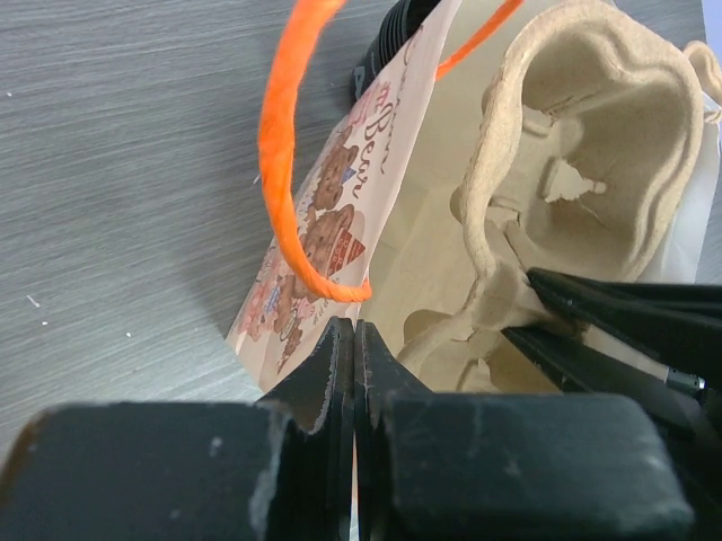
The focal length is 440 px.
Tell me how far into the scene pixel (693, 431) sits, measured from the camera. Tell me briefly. From the viewpoint of this photo, pixel (693, 431) is 12.5 centimeters away.
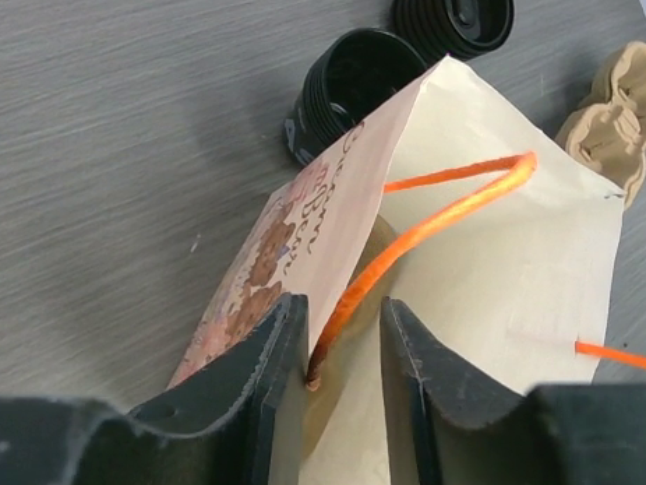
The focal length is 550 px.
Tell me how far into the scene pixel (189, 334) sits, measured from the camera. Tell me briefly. From the viewpoint of this photo, pixel (189, 334) is 43.1 centimeters away.
